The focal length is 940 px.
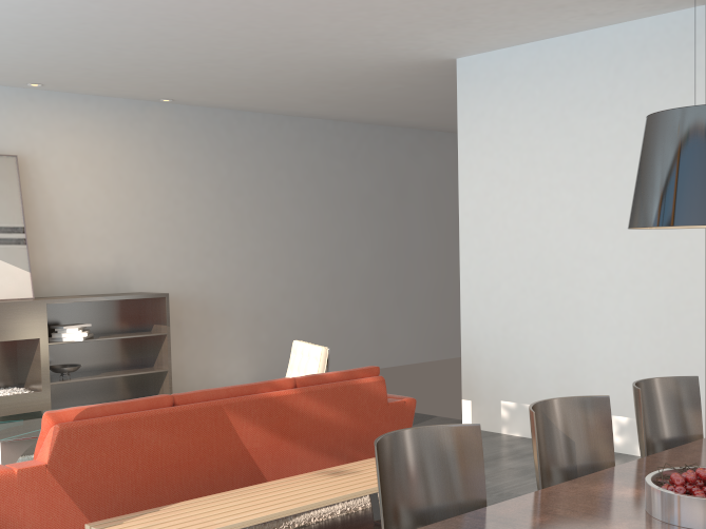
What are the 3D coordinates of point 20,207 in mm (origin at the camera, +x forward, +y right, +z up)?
(8826, -3070, 526)

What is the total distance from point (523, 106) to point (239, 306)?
178 inches

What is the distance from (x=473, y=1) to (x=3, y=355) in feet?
16.5

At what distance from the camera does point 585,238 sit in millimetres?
7027

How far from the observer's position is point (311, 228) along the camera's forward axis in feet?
37.4

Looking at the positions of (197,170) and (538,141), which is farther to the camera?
(197,170)

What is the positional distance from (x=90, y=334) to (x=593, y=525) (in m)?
6.99

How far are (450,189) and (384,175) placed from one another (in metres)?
1.25

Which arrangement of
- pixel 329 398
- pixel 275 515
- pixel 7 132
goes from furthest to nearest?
pixel 7 132, pixel 329 398, pixel 275 515

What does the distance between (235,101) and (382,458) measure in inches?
302

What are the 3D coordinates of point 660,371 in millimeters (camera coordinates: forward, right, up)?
(6571, 2192, -764)

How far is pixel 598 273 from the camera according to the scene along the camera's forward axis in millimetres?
6944

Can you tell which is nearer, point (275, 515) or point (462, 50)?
point (275, 515)

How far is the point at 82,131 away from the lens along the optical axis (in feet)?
31.1

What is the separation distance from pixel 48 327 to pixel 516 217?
181 inches

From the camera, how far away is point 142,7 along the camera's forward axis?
6.21 m

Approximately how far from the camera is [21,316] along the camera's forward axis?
8347 millimetres

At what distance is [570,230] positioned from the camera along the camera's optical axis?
7.13m

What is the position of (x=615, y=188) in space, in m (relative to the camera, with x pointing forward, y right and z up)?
(6.82, 1.93, 0.56)

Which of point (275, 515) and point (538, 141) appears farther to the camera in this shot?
point (538, 141)

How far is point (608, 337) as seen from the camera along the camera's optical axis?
22.6 feet

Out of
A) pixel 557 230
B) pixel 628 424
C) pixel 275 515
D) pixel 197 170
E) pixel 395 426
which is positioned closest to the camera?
pixel 275 515

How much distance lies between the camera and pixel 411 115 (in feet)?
37.0
